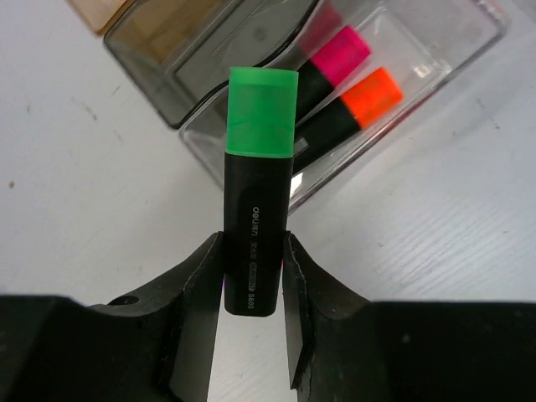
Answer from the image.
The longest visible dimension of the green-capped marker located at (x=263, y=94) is 10.4 cm.
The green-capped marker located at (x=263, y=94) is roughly 2.6 cm across.
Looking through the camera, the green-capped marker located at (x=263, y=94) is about 12.2 cm away.
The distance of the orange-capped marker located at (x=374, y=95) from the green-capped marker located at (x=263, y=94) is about 11.2 cm.
